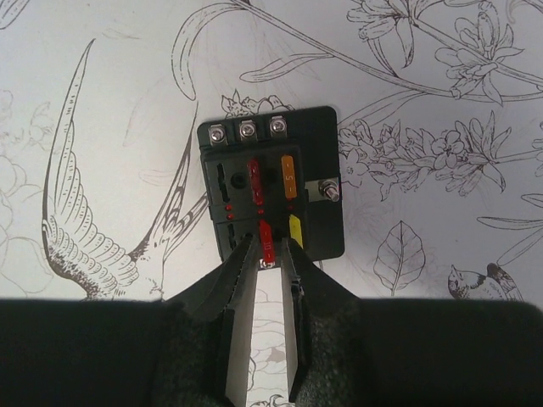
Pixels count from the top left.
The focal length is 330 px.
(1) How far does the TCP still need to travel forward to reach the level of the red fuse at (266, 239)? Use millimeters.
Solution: 13 millimeters.
